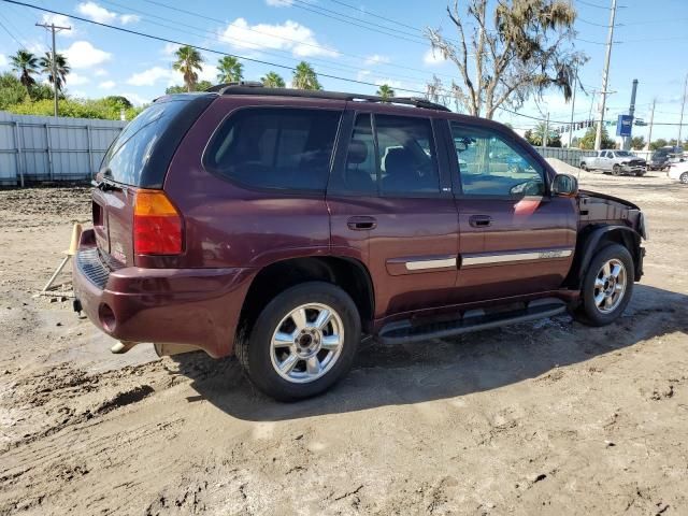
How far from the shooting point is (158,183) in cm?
295

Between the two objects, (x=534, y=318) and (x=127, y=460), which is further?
(x=534, y=318)

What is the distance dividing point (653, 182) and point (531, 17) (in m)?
13.7

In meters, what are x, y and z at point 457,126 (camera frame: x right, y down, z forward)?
(0.86, -1.00, 4.14)

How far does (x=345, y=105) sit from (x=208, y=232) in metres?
1.33

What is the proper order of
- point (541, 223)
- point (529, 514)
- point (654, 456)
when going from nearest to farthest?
point (529, 514) < point (654, 456) < point (541, 223)

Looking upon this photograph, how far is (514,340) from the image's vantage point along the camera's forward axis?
480 centimetres

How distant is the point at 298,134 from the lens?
3.44 metres

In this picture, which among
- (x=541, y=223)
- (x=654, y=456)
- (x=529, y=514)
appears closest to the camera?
(x=529, y=514)

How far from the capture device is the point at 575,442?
314 centimetres

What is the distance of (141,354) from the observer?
4.34m

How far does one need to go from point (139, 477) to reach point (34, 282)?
4.48 m

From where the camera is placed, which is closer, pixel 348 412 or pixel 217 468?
pixel 217 468

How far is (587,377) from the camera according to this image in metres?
4.05

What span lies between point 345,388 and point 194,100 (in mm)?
2101

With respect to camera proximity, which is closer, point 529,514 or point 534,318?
point 529,514

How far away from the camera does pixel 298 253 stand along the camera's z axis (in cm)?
327

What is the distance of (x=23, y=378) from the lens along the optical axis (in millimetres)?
3824

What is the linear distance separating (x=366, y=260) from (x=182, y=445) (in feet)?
5.07

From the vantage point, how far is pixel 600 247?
199 inches

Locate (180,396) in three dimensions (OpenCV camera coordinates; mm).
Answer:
(-1087, 916, 3619)

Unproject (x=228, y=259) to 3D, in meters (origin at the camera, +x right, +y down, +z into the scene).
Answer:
(-0.65, 0.01, 3.07)

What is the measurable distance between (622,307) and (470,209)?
2346 mm
